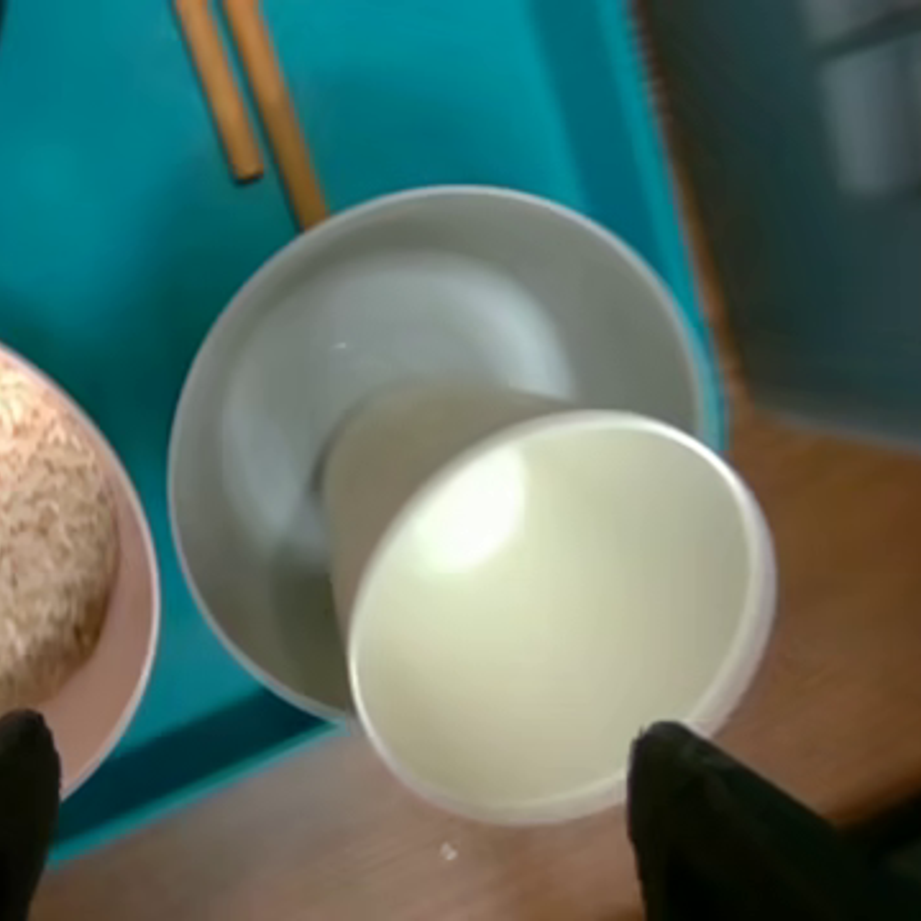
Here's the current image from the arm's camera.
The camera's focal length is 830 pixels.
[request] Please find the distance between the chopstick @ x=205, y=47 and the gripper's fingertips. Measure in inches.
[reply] 6.3 inches
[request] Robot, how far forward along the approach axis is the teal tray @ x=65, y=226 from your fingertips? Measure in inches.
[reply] 5.0 inches
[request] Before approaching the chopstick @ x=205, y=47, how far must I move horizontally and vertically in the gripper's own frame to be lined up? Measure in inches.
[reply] Left: 1.2 inches, up: 2.9 inches
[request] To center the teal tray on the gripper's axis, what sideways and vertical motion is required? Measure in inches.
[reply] Left: 2.6 inches, up: 1.4 inches
